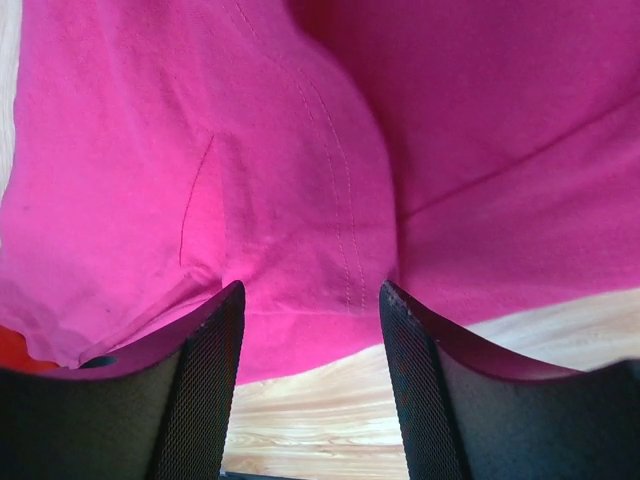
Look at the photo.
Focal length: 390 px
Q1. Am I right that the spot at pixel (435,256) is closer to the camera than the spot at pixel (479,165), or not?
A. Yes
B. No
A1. B.

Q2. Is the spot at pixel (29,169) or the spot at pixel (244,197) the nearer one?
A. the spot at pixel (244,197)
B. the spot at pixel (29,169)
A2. A.

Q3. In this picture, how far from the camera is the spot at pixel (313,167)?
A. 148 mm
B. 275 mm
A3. A.

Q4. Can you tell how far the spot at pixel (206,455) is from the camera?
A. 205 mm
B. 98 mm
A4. B.

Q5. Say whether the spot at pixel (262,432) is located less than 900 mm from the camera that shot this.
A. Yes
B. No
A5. A.

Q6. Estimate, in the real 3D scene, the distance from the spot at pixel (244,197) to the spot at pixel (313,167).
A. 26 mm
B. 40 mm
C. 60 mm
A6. B.

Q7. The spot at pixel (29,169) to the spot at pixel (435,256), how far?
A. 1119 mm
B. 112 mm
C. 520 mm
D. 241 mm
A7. D.

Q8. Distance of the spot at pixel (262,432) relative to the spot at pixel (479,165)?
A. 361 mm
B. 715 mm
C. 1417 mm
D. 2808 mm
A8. A.

